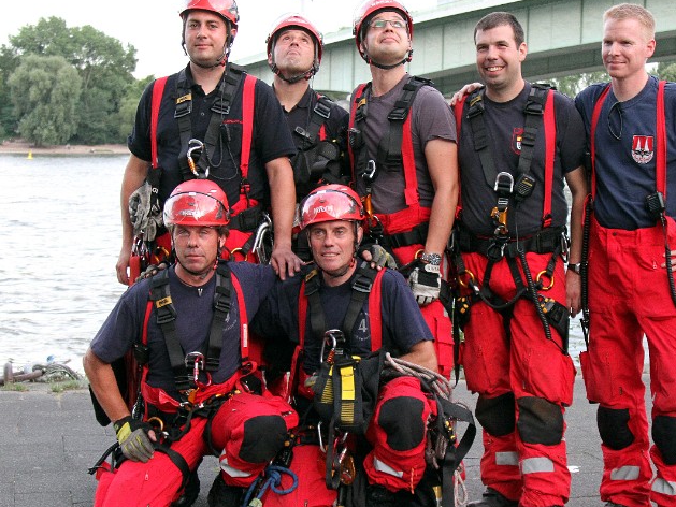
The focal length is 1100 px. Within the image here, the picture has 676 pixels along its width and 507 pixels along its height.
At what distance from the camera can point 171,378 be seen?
4992 mm

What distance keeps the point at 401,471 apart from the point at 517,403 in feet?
2.14

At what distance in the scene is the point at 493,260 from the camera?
5.05m

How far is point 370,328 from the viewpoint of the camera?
4883 mm

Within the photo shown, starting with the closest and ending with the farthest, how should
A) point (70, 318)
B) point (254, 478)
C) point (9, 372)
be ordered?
point (254, 478) < point (9, 372) < point (70, 318)

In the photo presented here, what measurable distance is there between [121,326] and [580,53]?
28.0 m

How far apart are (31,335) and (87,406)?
8.69 metres

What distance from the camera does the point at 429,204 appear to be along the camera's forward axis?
5.14 m

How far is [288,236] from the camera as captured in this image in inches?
209

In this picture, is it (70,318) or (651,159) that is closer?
(651,159)

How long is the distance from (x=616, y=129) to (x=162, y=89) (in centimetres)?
218

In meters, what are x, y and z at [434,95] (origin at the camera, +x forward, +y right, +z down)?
(5.13, 0.45, -0.74)

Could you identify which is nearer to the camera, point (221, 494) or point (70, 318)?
point (221, 494)

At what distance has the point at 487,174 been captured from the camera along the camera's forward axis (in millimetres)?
5068

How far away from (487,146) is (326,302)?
1.05m

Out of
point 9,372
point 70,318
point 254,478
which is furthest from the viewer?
point 70,318

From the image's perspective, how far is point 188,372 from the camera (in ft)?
16.2

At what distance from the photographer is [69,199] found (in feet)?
141

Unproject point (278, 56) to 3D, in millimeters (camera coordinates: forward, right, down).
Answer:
(5656, -302, -1009)

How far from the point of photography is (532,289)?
4.94 m

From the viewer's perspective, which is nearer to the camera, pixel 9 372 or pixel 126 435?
pixel 126 435

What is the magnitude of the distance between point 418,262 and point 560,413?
3.09 feet

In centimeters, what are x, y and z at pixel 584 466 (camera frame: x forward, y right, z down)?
(584, 132, 114)
